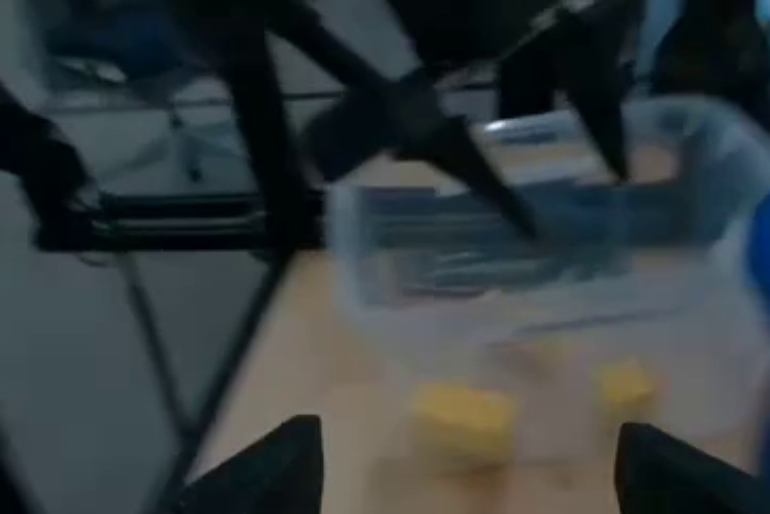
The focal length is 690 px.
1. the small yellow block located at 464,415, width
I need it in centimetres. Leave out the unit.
4.3
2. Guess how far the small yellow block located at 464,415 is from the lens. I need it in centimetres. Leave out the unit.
42.5
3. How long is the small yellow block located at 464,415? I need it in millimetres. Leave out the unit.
63
